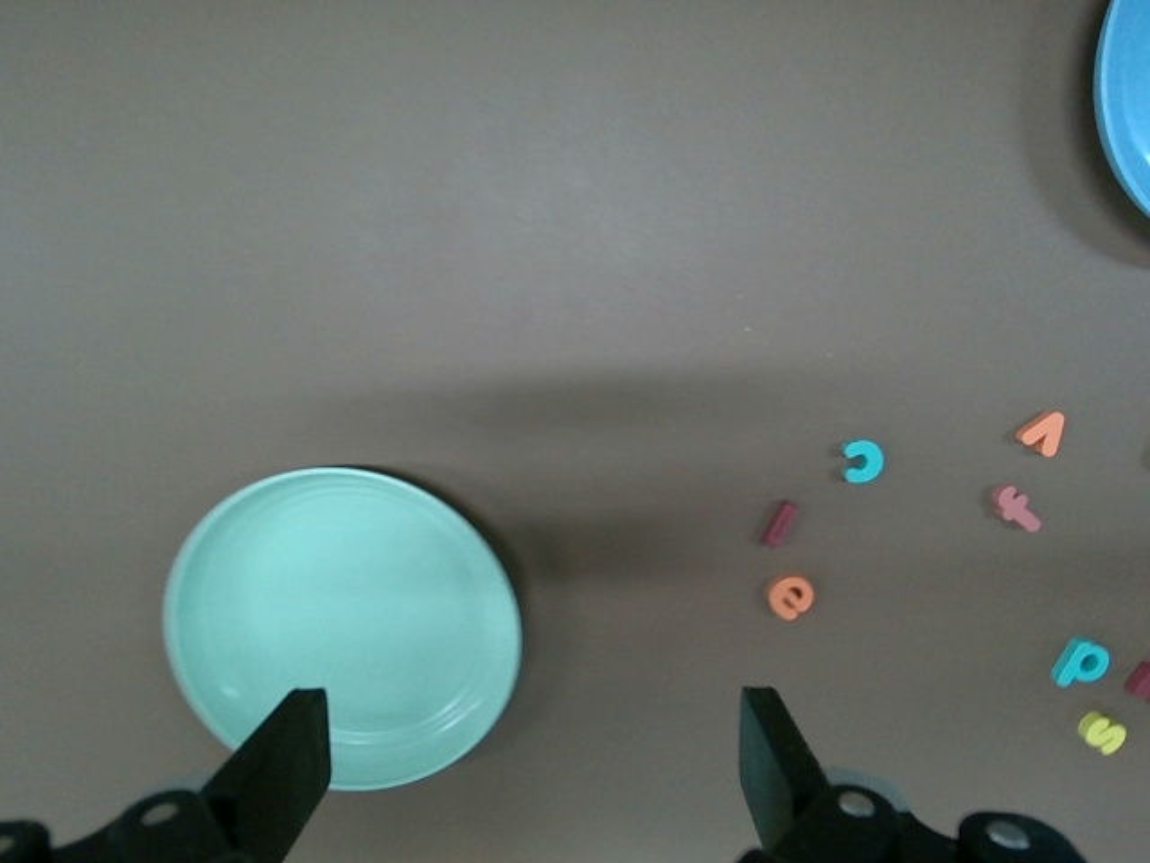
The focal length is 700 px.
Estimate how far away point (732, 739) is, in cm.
43.5
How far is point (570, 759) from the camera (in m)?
0.436
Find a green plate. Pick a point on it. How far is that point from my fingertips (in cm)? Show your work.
Where the fingertips would meet: pixel (536, 702), depth ≈ 16.4 cm
Green plate: pixel (336, 579), depth ≈ 40.5 cm
Forward = object depth - fingertip depth = 40.5 - 16.4 = 24.1 cm
Right of the fingertips ≈ -13.2 cm
Down from the fingertips ≈ 2.0 cm
Straight-line distance = √(forward² + right² + down²) = √(24.1² + (-13.2)² + 2.0²) = 27.6 cm
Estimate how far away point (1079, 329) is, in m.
0.385
